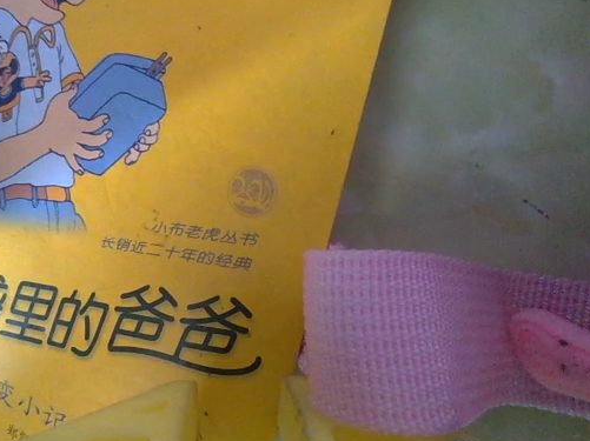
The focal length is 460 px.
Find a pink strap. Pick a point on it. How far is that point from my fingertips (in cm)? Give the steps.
Where the fingertips would meet: at (239, 398), depth ≈ 9.3 cm
Pink strap: at (416, 342), depth ≈ 6.5 cm
Forward = object depth - fingertip depth = 6.5 - 9.3 = -2.8 cm
Right of the fingertips ≈ 2.5 cm
Down from the fingertips ≈ -1.9 cm
Straight-line distance = √(forward² + right² + down²) = √((-2.8)² + 2.5² + (-1.9)²) = 4.2 cm
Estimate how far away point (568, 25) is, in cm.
8.4
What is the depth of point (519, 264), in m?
0.087
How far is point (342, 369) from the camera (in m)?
0.067
